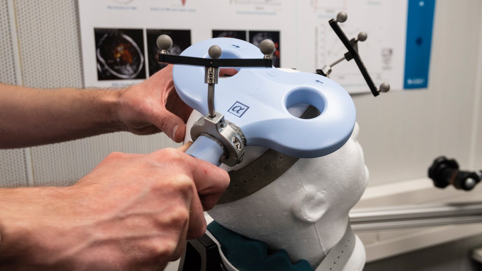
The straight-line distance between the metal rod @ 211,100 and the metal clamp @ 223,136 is 4 cm.
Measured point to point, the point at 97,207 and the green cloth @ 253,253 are 23 cm apart.
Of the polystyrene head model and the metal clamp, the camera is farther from the polystyrene head model.
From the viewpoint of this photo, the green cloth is 51 cm away.
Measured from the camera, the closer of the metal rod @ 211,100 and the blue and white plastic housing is the metal rod.
